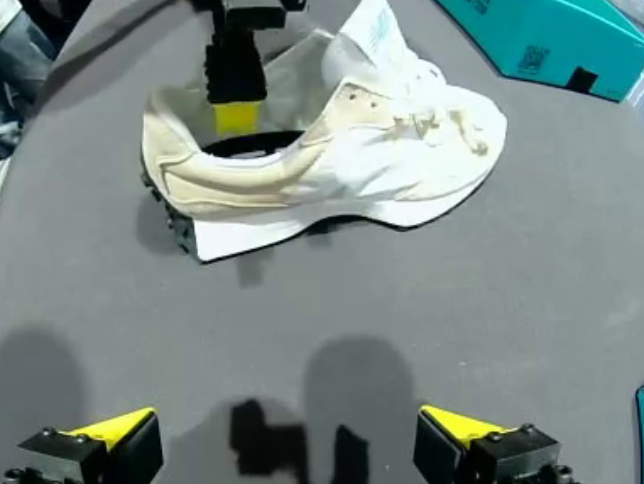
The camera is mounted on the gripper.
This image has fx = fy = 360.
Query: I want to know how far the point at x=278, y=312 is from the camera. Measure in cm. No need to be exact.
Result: 24 centimetres
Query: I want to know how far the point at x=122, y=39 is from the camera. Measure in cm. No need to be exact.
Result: 41 centimetres
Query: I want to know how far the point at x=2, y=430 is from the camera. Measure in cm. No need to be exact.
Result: 17 centimetres
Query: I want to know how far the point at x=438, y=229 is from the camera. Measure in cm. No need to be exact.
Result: 28 centimetres
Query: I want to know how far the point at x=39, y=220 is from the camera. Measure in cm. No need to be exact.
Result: 26 centimetres
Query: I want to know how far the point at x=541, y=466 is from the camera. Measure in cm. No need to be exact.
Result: 6 centimetres
